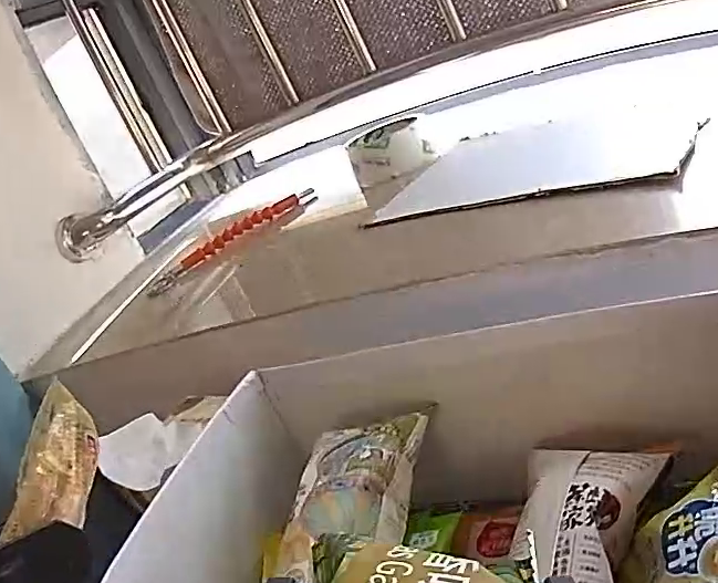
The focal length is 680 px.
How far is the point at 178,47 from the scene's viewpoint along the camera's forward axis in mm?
952

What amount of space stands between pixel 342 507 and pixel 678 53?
0.747 meters

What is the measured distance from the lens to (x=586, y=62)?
0.844 m

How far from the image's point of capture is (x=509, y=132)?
2.247 ft

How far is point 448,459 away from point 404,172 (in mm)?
392

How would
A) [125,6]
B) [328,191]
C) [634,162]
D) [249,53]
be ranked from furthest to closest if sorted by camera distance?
1. [125,6]
2. [249,53]
3. [328,191]
4. [634,162]

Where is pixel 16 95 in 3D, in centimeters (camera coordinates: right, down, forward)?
(-45.9, -28.2, 81.5)

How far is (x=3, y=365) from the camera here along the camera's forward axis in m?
0.660

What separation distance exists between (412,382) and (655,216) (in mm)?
175

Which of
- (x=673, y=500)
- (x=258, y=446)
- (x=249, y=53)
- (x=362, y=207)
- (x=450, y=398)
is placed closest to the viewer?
(x=673, y=500)

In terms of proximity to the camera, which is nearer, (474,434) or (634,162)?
(474,434)

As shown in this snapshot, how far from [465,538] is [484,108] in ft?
2.067

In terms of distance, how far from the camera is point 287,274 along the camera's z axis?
57.3 centimetres

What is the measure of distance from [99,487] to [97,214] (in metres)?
0.361

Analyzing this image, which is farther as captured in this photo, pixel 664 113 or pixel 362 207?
pixel 362 207

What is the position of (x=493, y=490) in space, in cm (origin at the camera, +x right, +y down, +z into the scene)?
(7.8, 11.4, 37.6)

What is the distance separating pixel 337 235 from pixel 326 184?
24.0 centimetres

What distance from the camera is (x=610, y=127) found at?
559mm

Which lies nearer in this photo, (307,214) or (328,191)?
(307,214)

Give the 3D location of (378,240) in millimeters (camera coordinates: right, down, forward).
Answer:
(16, -41, 547)

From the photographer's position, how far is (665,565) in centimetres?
23.9

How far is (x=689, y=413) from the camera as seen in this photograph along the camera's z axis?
303 millimetres

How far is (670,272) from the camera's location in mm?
356
